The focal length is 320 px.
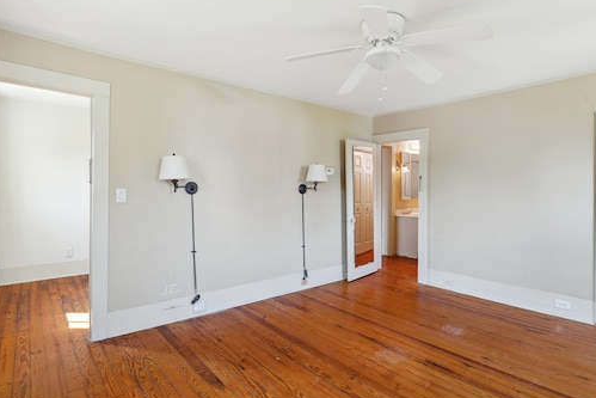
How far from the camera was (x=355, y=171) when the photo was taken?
4.76 meters

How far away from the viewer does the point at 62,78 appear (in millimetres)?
2539

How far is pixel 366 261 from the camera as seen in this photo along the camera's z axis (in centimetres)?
501

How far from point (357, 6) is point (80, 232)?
4.90 m

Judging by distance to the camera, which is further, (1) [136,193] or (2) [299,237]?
(2) [299,237]

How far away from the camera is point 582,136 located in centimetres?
315

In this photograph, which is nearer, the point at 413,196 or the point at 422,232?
the point at 422,232

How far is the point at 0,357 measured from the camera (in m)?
2.55

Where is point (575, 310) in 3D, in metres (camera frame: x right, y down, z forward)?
(2.78, 1.10, 3.26)

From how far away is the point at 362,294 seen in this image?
4.05 m

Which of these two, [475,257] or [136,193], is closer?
[136,193]

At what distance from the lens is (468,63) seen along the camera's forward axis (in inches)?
114

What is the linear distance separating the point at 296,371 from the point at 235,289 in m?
1.43

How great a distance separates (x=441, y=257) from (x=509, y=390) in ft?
7.30

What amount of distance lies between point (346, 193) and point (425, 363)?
255cm

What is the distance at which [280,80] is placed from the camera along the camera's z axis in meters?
3.43

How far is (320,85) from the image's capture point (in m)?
3.57

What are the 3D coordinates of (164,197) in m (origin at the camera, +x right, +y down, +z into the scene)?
(-1.29, -0.02, 3.11)

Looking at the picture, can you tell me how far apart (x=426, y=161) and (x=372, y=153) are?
896 millimetres

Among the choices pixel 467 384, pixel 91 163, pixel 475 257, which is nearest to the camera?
pixel 467 384

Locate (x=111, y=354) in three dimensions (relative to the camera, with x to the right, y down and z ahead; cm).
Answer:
(-147, 122, 263)

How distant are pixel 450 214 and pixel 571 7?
2641mm

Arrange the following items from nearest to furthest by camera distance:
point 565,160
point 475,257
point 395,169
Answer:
point 565,160
point 475,257
point 395,169
